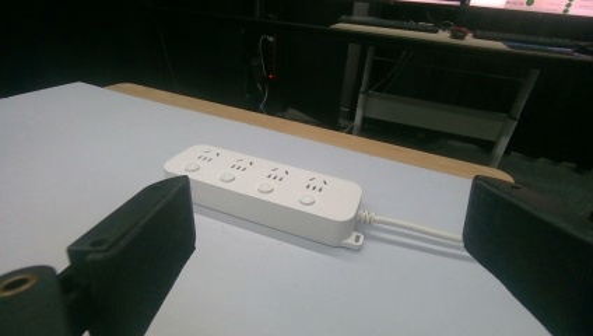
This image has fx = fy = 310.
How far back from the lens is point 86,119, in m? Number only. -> 0.471
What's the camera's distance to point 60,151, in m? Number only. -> 0.382
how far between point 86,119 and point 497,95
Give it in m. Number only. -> 2.200
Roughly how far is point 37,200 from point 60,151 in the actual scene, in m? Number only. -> 0.110
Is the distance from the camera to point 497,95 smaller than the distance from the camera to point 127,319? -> no
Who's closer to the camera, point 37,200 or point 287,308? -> point 287,308
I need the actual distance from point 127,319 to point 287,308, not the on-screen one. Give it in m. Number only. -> 0.175
